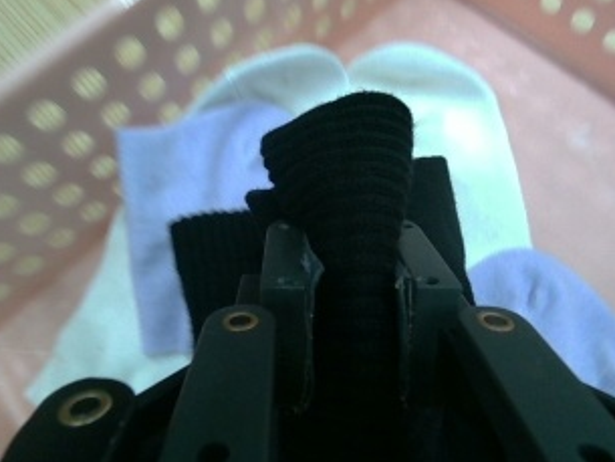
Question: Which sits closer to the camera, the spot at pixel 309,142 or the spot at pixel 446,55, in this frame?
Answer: The spot at pixel 309,142

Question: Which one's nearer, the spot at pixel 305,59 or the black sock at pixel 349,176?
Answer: The black sock at pixel 349,176

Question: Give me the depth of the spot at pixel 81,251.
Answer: Around 17.5 centimeters

